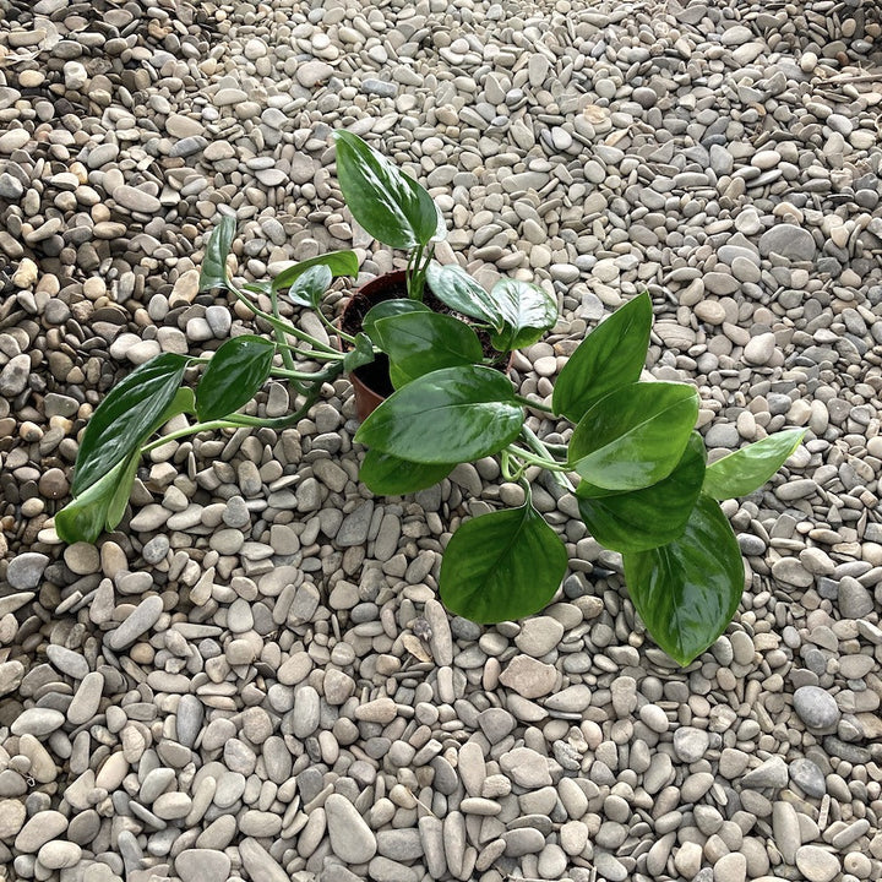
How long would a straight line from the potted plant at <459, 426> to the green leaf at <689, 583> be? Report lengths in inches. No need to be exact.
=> 8 inches
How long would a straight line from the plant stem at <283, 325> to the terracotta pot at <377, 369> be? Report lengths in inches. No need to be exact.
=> 3 inches
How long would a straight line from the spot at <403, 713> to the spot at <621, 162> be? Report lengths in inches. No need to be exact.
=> 25 inches
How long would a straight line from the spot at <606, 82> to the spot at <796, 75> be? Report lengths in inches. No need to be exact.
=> 8 inches
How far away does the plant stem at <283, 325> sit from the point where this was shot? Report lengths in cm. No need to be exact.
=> 110 centimeters
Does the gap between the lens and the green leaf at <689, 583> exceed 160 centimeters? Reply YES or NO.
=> NO
